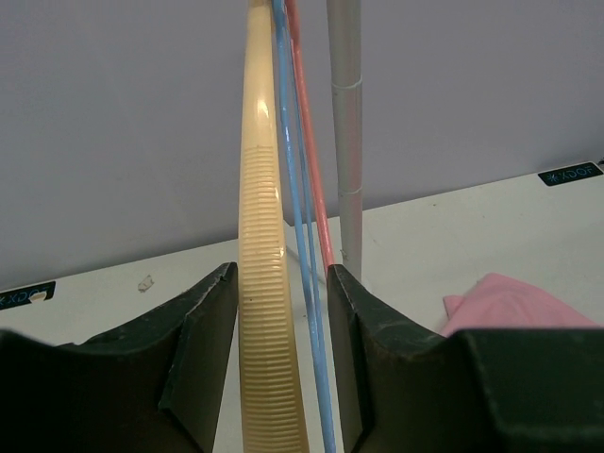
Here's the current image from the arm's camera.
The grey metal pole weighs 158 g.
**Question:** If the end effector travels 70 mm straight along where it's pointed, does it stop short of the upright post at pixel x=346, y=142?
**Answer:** yes

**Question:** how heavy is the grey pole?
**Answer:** 158 g

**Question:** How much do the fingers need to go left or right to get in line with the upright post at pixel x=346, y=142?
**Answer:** right: 44 mm

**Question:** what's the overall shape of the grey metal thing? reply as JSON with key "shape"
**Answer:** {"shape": "cylinder"}

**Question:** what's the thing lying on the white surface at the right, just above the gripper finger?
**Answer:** It's a piece of pink cloth.

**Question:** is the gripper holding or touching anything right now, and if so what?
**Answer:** a long ribbed tan-yellow strip

